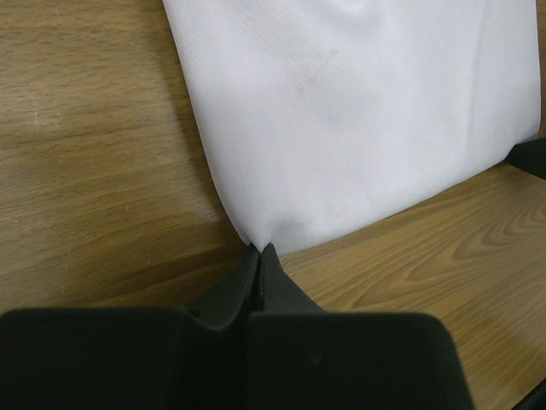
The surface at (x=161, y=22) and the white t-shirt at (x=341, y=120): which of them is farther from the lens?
It's the white t-shirt at (x=341, y=120).
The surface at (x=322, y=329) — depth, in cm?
About 3.2cm.
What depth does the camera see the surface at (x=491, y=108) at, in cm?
Somewhere near 20.7cm.
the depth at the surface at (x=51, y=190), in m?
Approximately 0.111m.
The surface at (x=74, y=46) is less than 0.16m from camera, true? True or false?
True
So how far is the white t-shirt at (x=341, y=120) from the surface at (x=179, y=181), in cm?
About 7.6cm.
